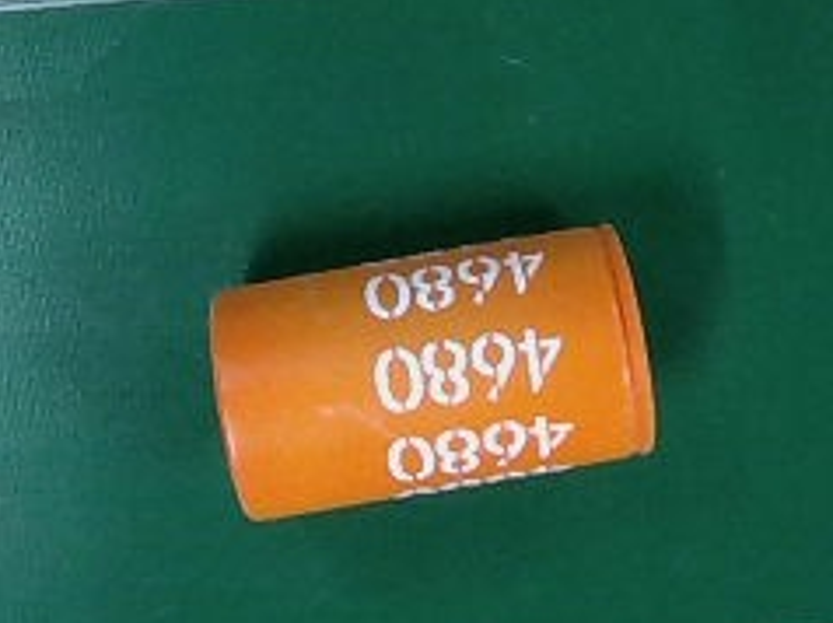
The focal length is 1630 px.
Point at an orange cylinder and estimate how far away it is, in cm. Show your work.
Location: (484, 362)
Opposite edges: (218, 408), (642, 337)
Size in pixels = √((642 − 218)² + (408 − 337)²) = 430 px
Actual size ≈ 8.1 cm
Distance from the camera = focal length × actual size ÷ size in pixels = 1630 × 8.1 ÷ 430 = 30.7 cm
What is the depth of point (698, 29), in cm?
32.5
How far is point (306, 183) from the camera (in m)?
0.329
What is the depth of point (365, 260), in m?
0.334
